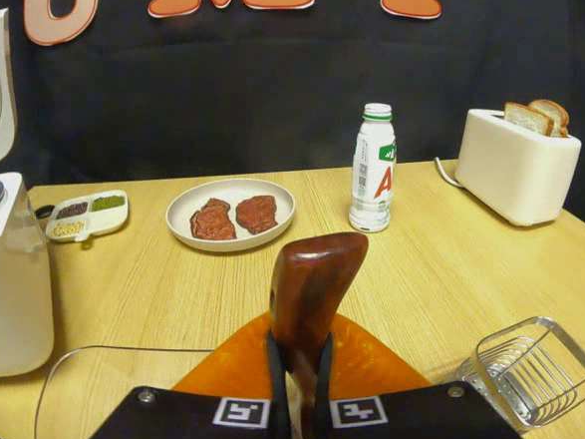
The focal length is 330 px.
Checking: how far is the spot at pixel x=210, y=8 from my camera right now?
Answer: 513 millimetres
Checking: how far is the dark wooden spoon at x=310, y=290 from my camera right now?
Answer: 88 millimetres
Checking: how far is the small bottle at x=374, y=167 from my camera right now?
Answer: 394 millimetres
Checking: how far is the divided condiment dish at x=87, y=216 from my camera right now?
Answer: 496 millimetres
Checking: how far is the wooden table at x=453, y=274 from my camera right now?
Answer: 344 millimetres
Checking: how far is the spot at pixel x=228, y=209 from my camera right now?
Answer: 511 millimetres
